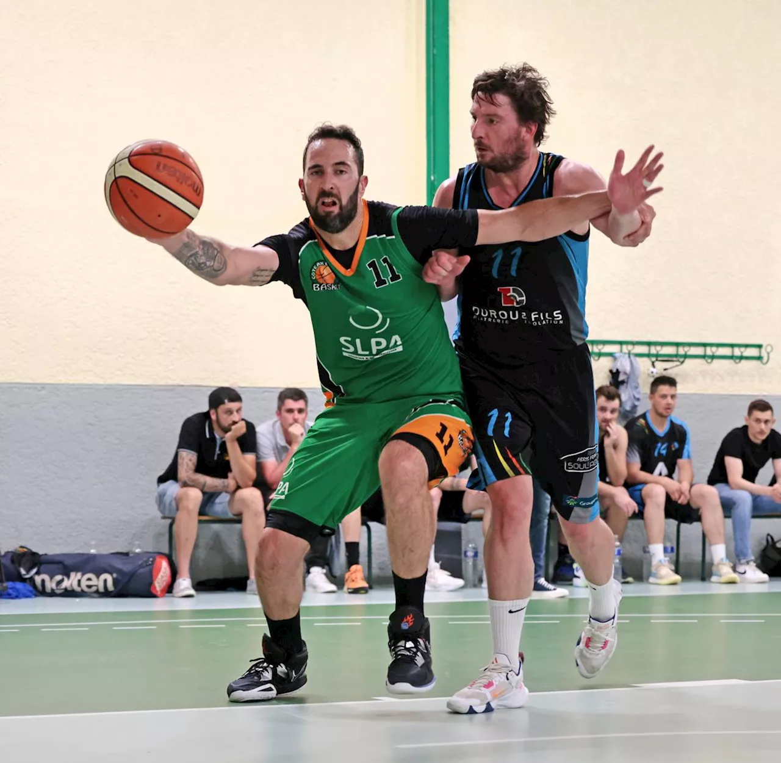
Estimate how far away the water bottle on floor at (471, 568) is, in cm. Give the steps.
Edge pixels: (471, 543), (471, 587)
Actual size ≈ 36.1 cm
Size in pixels = 587 − 543 = 44 px
Focal length ≈ 1160 px
Depth = focal length × actual size / size in pixels = 1160 × 36.1 / 44 = 951.7 cm
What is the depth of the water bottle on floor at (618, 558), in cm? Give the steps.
Edge pixels: (618, 539), (617, 581)
Actual size ≈ 33.9 cm
Size in pixels = √((618 − 617)² + (581 − 539)²) = 42 px
Depth = focal length × actual size / size in pixels = 1160 × 33.9 / 42 = 936.3 cm
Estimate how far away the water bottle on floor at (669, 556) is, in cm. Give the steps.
Edge pixels: (672, 545), (672, 568)
Actual size ≈ 21.5 cm
Size in pixels = 568 − 545 = 23 px
Depth = focal length × actual size / size in pixels = 1160 × 21.5 / 23 = 1084.3 cm
